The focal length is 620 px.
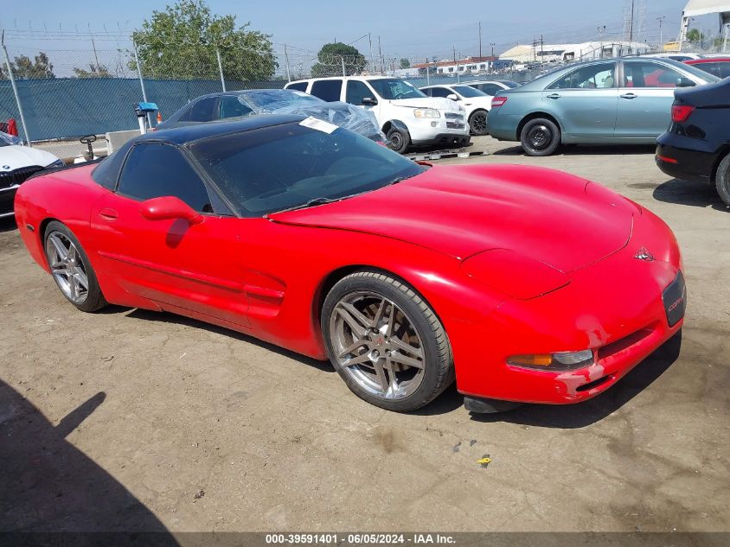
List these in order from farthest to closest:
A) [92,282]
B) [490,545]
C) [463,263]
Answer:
[92,282]
[463,263]
[490,545]

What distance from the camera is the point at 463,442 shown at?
8.72ft

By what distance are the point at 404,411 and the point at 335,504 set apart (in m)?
0.65

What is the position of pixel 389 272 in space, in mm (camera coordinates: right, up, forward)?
(107, 4, 2688)

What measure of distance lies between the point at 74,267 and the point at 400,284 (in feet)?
9.80

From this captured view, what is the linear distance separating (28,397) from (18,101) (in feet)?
42.6

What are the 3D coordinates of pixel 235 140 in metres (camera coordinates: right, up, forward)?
(-0.78, 0.80, 3.72)

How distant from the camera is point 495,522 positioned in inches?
86.1

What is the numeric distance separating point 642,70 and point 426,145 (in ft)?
14.0

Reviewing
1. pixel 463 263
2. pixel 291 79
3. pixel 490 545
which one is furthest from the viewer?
pixel 291 79

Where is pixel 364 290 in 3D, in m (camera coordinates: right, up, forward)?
(0.00, -0.08, 2.77)

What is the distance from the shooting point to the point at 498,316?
94.5 inches

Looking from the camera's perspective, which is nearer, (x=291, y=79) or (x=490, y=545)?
(x=490, y=545)

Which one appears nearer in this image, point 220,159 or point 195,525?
point 195,525

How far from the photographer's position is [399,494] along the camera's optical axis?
2383 mm

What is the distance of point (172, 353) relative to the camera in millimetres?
3853

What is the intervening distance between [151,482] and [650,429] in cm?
211

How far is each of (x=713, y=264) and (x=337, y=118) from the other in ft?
21.1

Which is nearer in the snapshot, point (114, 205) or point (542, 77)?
point (114, 205)

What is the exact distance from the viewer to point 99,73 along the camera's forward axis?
20.0 metres

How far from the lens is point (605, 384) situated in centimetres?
247

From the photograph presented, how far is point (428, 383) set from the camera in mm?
2680

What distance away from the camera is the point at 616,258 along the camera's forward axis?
2.73 m
